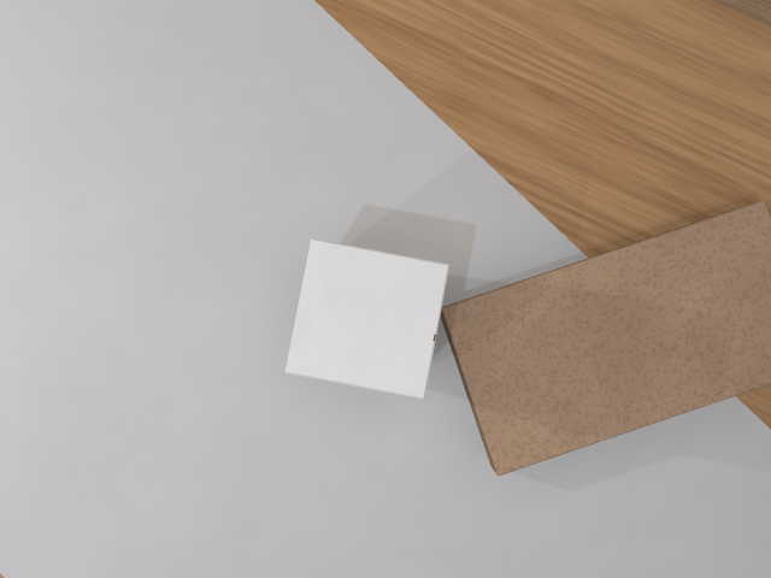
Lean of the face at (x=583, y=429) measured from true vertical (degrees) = 90
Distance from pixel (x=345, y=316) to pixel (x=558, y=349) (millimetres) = 137
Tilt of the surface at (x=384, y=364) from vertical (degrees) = 90
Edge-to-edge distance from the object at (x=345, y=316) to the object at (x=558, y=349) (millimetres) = 6
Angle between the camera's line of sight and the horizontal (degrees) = 88
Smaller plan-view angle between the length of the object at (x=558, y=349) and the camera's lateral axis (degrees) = 19
